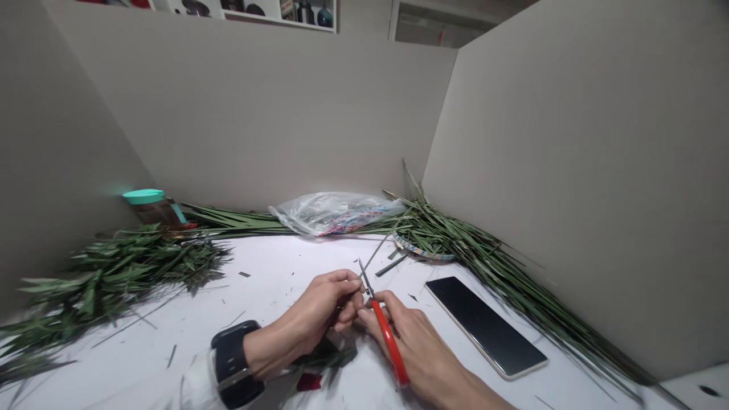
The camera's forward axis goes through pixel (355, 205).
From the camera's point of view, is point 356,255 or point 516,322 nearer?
point 516,322

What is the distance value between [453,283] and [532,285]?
121 mm

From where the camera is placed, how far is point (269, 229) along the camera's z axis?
0.515m

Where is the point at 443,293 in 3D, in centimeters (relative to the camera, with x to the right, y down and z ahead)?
(16.5, 21.9, 33.5)

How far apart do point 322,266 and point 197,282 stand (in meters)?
0.236

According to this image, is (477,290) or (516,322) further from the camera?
(477,290)

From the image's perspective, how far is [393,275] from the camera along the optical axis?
38.1 cm

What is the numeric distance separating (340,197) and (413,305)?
0.342 metres

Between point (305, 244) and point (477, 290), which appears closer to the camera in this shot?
point (477, 290)

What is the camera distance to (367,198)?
0.588 m

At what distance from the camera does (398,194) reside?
64.2cm

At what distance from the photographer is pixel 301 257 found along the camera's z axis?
43.4 centimetres

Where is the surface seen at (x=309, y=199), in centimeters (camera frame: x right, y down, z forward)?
(-12.1, -1.9, 46.8)

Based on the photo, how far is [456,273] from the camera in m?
0.390

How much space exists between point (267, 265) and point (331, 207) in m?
0.241

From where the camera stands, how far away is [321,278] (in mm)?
237

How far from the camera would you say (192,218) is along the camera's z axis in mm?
530

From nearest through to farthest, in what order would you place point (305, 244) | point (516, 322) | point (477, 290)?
point (516, 322) < point (477, 290) < point (305, 244)

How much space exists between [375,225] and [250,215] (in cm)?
38.1

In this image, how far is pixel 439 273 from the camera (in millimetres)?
389

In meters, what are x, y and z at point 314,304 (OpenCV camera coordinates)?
(-0.043, 0.137, 0.186)

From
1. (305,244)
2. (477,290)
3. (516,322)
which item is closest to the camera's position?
(516,322)

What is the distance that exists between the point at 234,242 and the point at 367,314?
43.8cm
